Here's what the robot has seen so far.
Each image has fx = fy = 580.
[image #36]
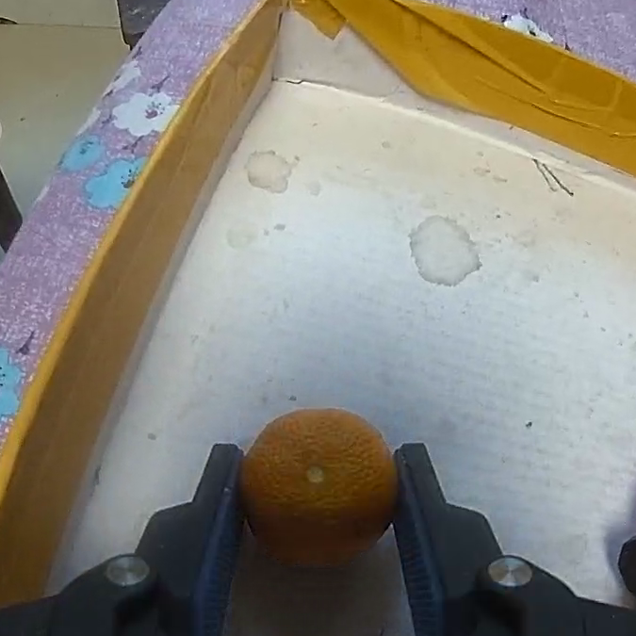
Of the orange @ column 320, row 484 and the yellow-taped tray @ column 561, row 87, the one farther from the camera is the yellow-taped tray.
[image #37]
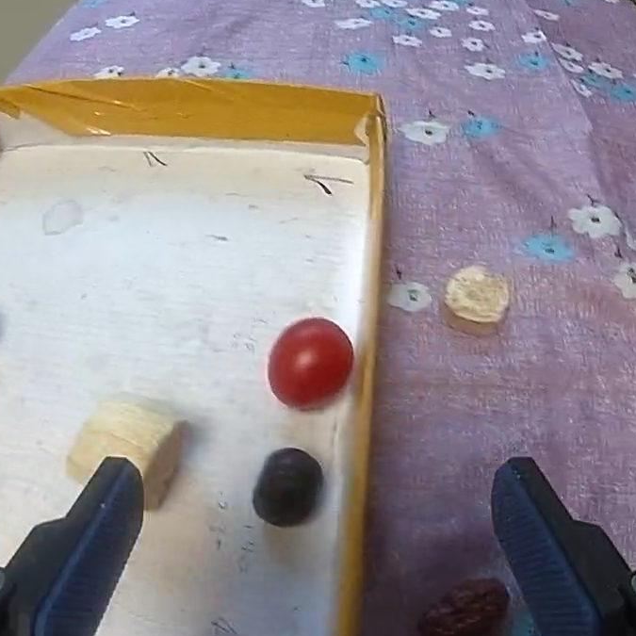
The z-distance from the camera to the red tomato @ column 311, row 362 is 8 in.
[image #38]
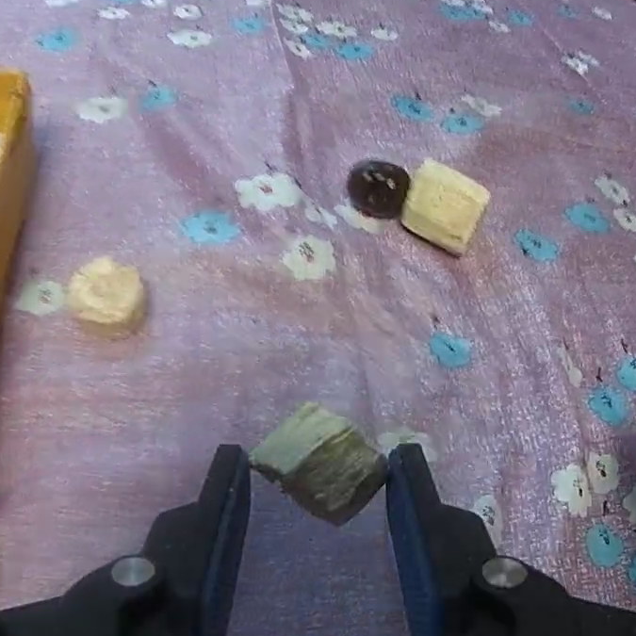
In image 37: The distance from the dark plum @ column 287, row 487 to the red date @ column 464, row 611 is 3 in.
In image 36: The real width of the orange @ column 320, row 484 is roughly 1 in.
